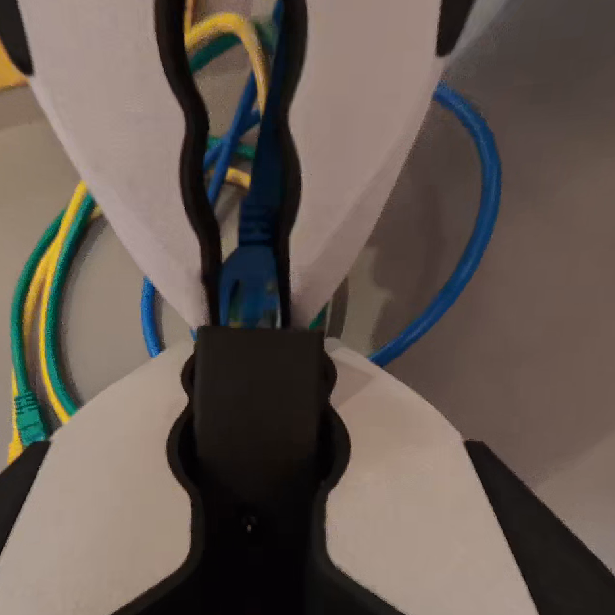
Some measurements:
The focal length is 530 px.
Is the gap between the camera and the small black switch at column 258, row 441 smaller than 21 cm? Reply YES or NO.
YES
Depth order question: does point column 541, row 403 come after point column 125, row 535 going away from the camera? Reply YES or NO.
YES
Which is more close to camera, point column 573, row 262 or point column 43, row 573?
When point column 573, row 262 and point column 43, row 573 are compared by distance to the camera, the closer is point column 43, row 573.
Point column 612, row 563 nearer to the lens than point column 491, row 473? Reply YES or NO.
NO
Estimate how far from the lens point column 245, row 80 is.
Point column 245, row 80 is at a depth of 29.9 cm.
